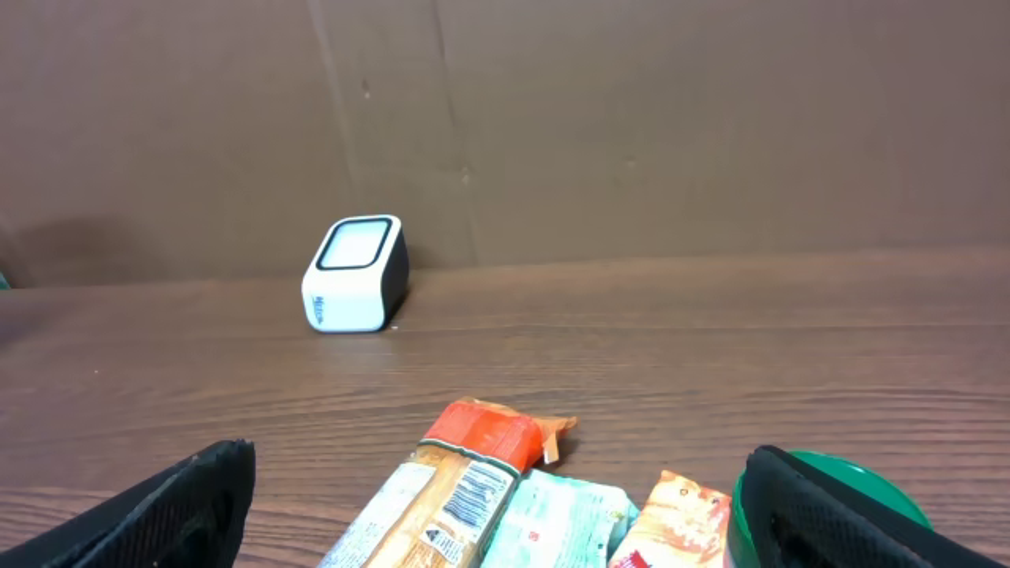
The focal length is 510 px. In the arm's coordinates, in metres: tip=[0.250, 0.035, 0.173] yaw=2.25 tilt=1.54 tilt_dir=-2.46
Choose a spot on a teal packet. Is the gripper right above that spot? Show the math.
Teal packet: pixel (565, 521)
Going straight down, the gripper lands: below the image
Error right in the image ≈ 0.013 m
Error up in the image ≈ 0.117 m
Image right, in the arm's axes = (cos(yaw), sin(yaw)) = (cos(2.25), sin(2.25)) = (-0.628, 0.778)
Image up, in the arm's axes = (-sin(yaw), cos(yaw)) = (-0.778, -0.628)
Move = error right · image right + error up · image up = 0.013 · (-0.628, 0.778) + 0.117 · (-0.778, -0.628) = (-0.099, -0.063) m
New position = tip + move = (0.250, 0.035) + (-0.099, -0.063) = (0.151, -0.028) m
Length of the move = √((-0.099)² + (-0.063)²) = 0.117 m
Lined up (within 0.02 m)? 0.117 ≥ 0.02, so no
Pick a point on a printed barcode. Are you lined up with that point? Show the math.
Printed barcode: pixel (485, 482)
Going straight down, the gripper lands: below the image
Error right in the image ≈ -0.030 m
Error up in the image ≈ 0.140 m
Image right, in the arm's axes = (cos(yaw), sin(yaw)) = (cos(2.25), sin(2.25)) = (-0.628, 0.778)
Image up, in the arm's axes = (-sin(yaw), cos(yaw)) = (-0.778, -0.628)
Move = error right · image right + error up · image up = -0.030 · (-0.628, 0.778) + 0.140 · (-0.778, -0.628) = (-0.090, -0.111) m
New position = tip + move = (0.250, 0.035) + (-0.090, -0.111) = (0.160, -0.076) m
Length of the move = √((-0.090)² + (-0.111)²) = 0.143 m
Lined up (within 0.02 m)? 0.143 ≥ 0.02, so no
